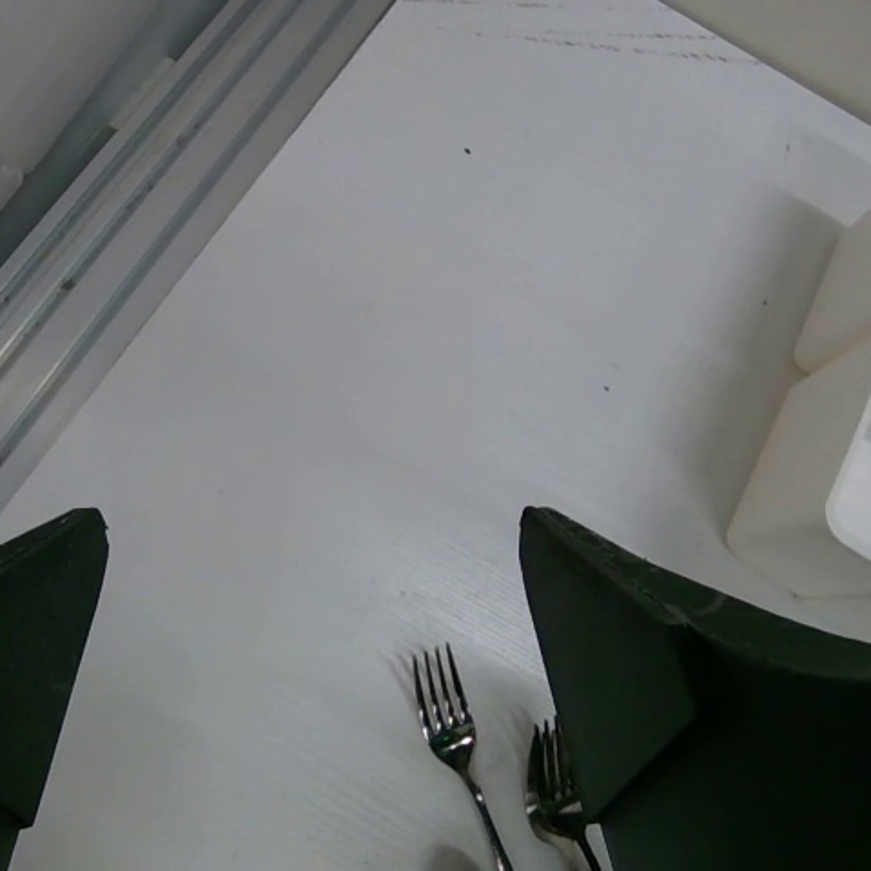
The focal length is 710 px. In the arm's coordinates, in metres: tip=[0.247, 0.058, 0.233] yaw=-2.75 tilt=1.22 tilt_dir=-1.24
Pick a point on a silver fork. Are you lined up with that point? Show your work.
Silver fork: at (449, 730)
Going straight down, the gripper lands at: (254, 618)
Error right in the image ≈ 0.099 m
Error up in the image ≈ -0.055 m
Image right, in the arm's axes = (cos(yaw), sin(yaw)) = (cos(-2.75), sin(-2.75)) = (-0.924, -0.382)
Image up, in the arm's axes = (-sin(yaw), cos(yaw)) = (0.382, -0.924)
Move = error right × image right + error up × image up = 0.099 × (-0.924, -0.382) + (-0.055) × (0.382, -0.924) = (-0.112, 0.013) m
New position = tip + move = (0.247, 0.058) + (-0.112, 0.013) = (0.135, 0.071) m
Length of the move = √((-0.112)² + 0.013²) = 0.113 m
Lined up (within 0.02 m)? 0.113 ≥ 0.02, so no
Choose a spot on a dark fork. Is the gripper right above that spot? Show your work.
Dark fork: at (554, 797)
Going straight down, the gripper lands at: (254, 618)
Error right in the image ≈ 0.154 m
Error up in the image ≈ -0.088 m
Image right, in the arm's axes = (cos(yaw), sin(yaw)) = (cos(-2.75), sin(-2.75)) = (-0.924, -0.382)
Image up, in the arm's axes = (-sin(yaw), cos(yaw)) = (0.382, -0.924)
Move = error right × image right + error up × image up = 0.154 × (-0.924, -0.382) + (-0.088) × (0.382, -0.924) = (-0.176, 0.022) m
New position = tip + move = (0.247, 0.058) + (-0.176, 0.022) = (0.071, 0.080) m
Length of the move = √((-0.176)² + 0.022²) = 0.177 m
Lined up (within 0.02 m)? 0.177 ≥ 0.02, so no
